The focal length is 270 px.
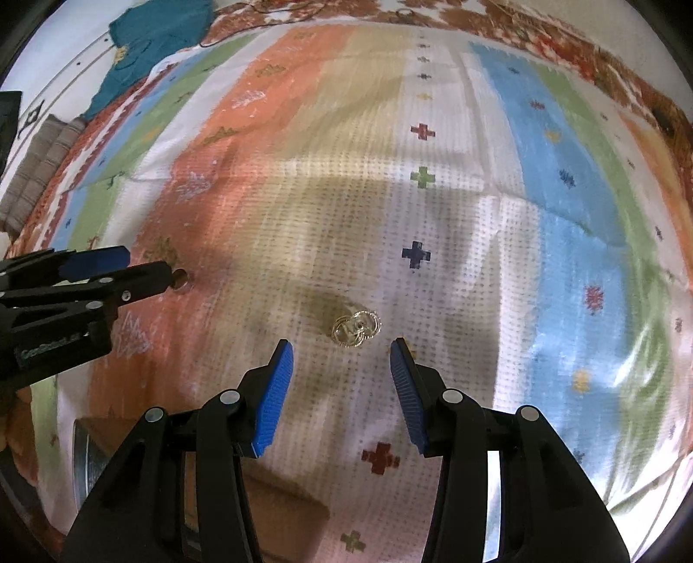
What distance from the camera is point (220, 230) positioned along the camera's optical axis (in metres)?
0.17

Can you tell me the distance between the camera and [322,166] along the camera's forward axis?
0.18 metres

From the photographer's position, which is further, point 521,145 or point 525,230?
point 521,145

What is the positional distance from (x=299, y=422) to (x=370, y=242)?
0.11 m

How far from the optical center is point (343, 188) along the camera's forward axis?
17.1 centimetres

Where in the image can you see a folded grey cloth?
(39, 169)

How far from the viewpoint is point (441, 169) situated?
166mm

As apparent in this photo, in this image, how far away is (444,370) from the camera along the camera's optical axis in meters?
0.13

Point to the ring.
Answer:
(180,277)

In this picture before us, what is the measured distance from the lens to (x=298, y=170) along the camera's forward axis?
181 millimetres

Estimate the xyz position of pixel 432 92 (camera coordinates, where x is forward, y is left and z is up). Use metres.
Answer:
(0.204, -0.086, 0.188)

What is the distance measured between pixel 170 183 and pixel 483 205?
0.26 meters

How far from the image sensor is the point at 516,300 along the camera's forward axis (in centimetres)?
13.3

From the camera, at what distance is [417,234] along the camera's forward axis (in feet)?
0.50

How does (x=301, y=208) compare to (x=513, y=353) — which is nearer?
(x=513, y=353)

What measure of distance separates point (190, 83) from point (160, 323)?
38.5cm

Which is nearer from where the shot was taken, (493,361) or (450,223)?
(493,361)

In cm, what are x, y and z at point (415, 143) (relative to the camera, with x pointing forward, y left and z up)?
(17.8, -5.3, 10.6)

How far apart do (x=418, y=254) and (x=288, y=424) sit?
0.12 m
